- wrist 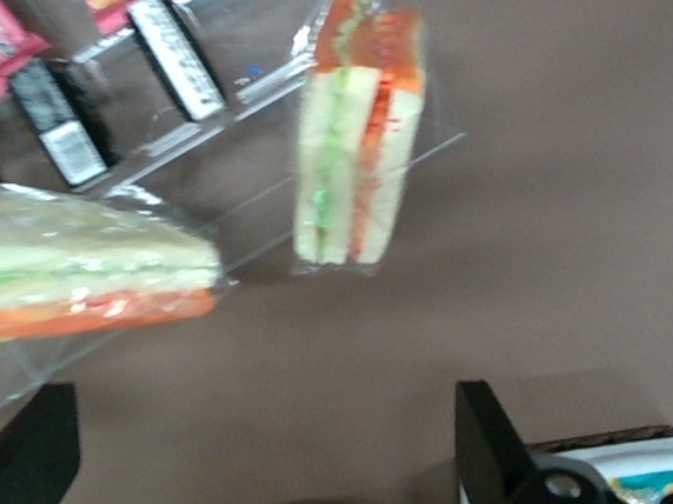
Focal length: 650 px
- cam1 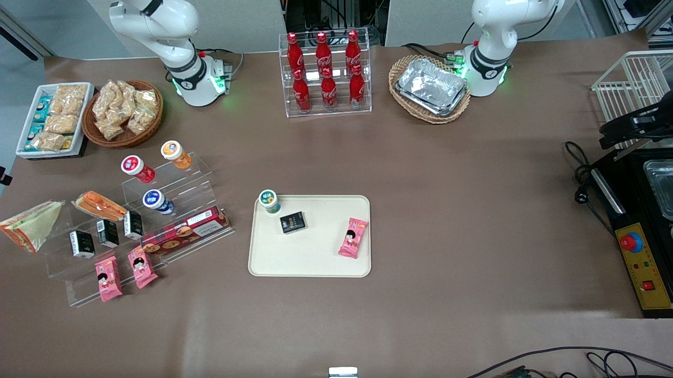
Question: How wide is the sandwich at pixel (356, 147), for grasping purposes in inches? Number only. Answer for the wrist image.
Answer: 2.0

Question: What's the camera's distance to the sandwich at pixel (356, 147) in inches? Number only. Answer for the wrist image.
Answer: 11.0

